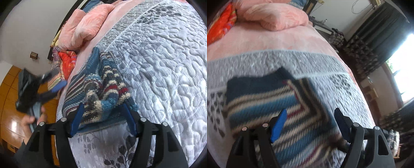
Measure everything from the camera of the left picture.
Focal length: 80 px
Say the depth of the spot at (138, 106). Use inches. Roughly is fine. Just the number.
5
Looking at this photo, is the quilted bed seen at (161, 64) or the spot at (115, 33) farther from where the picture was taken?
spot at (115, 33)
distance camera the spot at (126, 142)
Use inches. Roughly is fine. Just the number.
5
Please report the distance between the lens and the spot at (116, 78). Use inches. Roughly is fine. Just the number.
6
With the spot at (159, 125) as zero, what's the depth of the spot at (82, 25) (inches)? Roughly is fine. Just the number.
18
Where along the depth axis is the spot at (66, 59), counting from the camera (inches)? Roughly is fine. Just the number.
32
